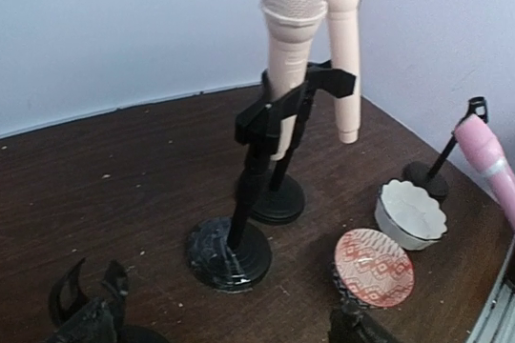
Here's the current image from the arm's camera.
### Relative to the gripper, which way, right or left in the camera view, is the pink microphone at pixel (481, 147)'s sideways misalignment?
right

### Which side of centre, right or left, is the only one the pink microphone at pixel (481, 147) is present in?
right

